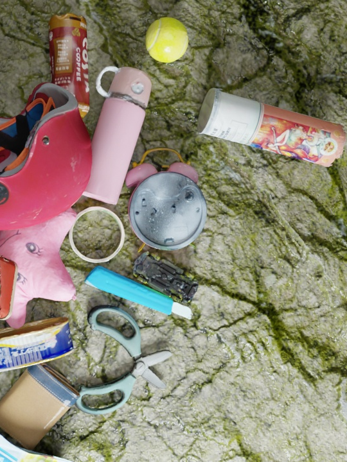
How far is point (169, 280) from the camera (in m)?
0.894
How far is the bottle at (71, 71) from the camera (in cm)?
87.7
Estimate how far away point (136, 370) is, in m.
0.899
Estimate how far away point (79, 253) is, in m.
0.898
